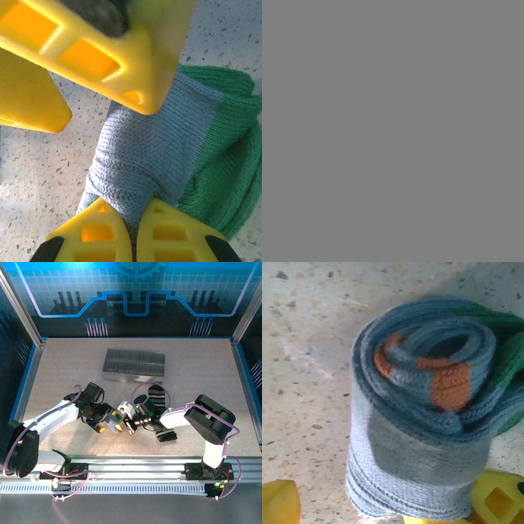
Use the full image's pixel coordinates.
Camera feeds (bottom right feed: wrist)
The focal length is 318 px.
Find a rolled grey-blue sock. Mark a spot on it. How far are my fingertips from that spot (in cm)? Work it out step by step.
Where the fingertips would meet: pixel (414, 498), depth ≈ 9.3 cm
Rolled grey-blue sock: pixel (434, 408), depth ≈ 9.0 cm
Forward = object depth − fingertip depth = 9.0 − 9.3 = -0.3 cm
Right of the fingertips ≈ 0.6 cm
Down from the fingertips ≈ -2.7 cm
Distance = √(forward² + right² + down²) = √((-0.3)² + 0.6² + (-2.7)²) = 2.8 cm
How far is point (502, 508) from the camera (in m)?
0.130
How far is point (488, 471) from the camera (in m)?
0.134
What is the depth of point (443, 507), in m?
0.111
